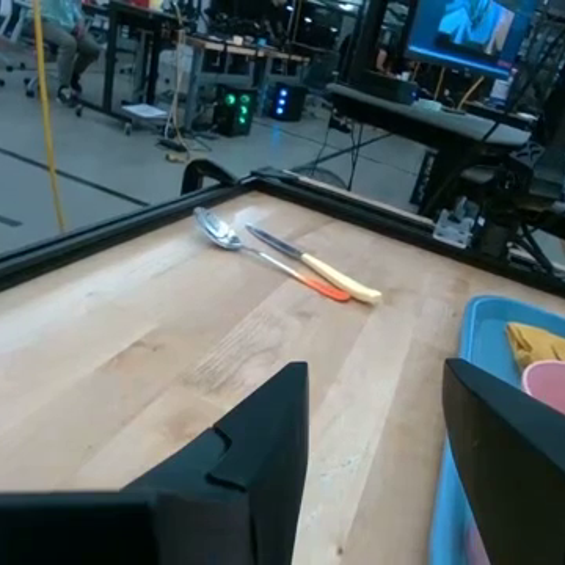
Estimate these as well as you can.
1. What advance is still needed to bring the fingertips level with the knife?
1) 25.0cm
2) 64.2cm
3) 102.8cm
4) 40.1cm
4) 40.1cm
